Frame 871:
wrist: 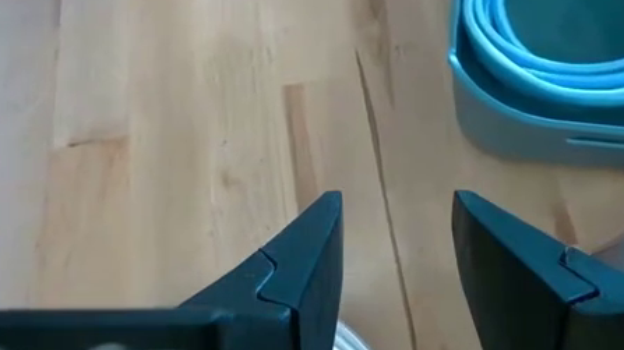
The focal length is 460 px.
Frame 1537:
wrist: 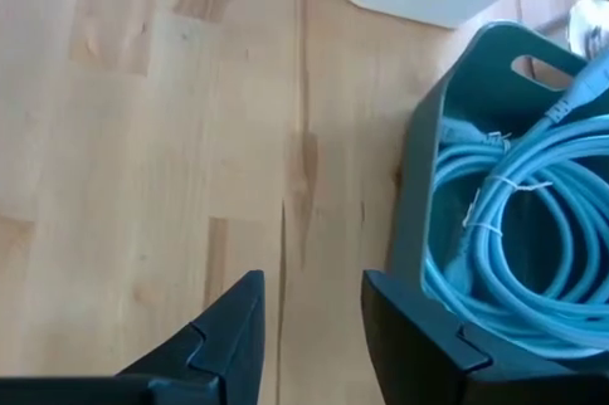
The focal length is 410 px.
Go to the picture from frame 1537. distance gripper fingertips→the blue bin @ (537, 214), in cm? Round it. About 25 cm.
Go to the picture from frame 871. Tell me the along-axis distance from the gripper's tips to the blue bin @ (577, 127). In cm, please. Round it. The blue bin @ (577, 127) is 5 cm ahead.
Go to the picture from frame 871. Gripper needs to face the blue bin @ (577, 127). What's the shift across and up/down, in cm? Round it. Move 6 cm to the right and 0 cm up to align with the blue bin @ (577, 127).
